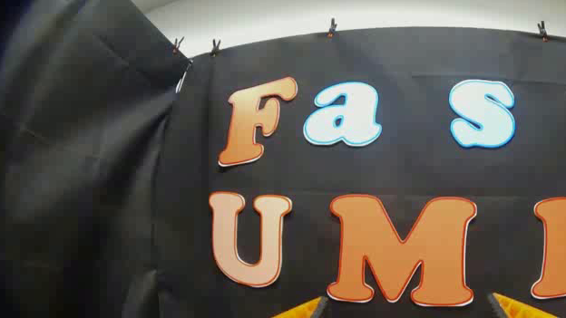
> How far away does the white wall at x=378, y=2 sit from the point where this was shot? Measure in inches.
68.1 in.
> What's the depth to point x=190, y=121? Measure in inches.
42.3 in.
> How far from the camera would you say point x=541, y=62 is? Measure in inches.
23.5 in.
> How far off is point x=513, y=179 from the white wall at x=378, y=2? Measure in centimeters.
177.4 cm.
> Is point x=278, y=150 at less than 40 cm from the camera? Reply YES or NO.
NO.
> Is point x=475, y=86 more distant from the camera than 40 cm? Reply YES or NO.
YES.
